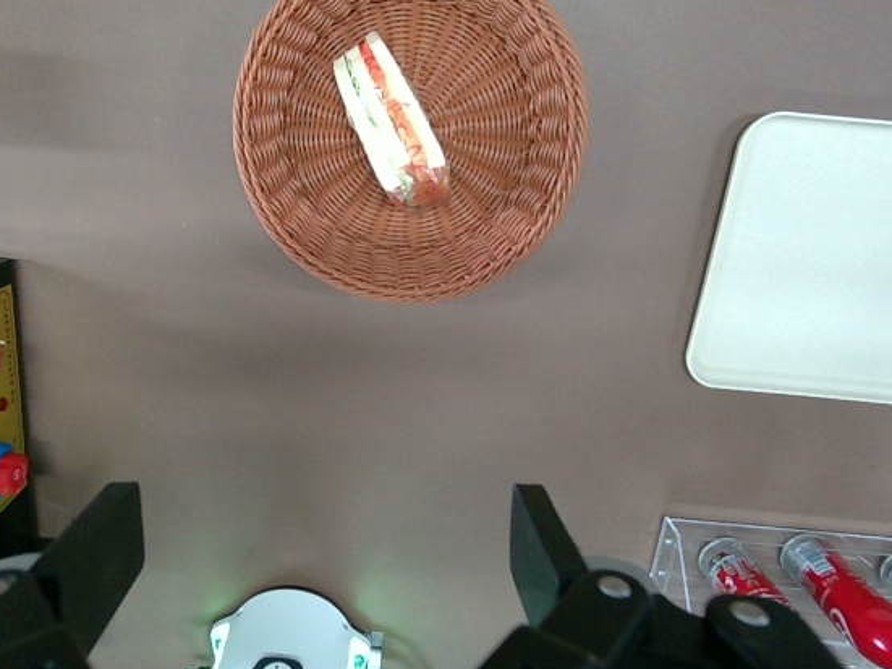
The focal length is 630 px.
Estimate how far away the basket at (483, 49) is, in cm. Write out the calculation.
True size ~ 28.9 cm
Edge pixels: (233, 119), (586, 119)
Size in the image = 586 - 233 = 353 px
Distance from the camera = focal length * true size / size in the image = 630 * 28.9 / 353 = 51.6 cm
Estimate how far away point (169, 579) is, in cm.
73.2
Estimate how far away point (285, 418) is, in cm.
66.3
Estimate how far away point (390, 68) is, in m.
0.492
